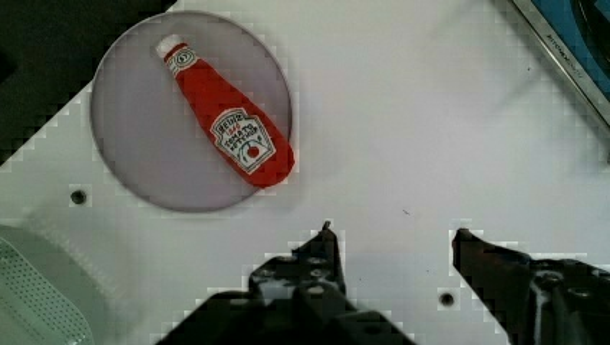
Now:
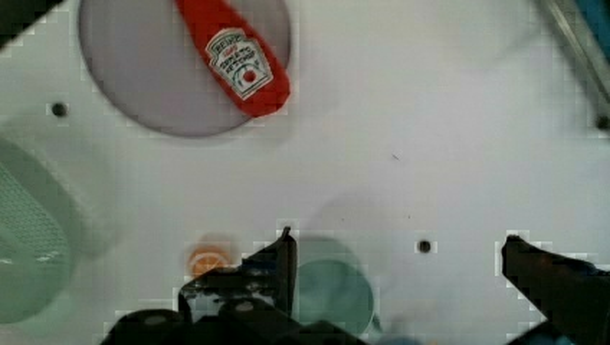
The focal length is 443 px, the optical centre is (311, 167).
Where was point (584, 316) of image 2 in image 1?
on the gripper
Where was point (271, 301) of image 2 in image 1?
on the gripper
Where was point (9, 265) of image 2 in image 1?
out of view
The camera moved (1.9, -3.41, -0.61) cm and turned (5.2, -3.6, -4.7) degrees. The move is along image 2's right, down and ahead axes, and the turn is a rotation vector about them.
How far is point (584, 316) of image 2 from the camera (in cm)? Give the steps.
Same point in image 1: it moves with the camera, so can't triangulate
Depth by eye ≈ 12.2 cm
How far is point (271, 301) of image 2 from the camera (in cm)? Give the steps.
Same point in image 1: it moves with the camera, so can't triangulate
Depth by eye ≈ 10.9 cm
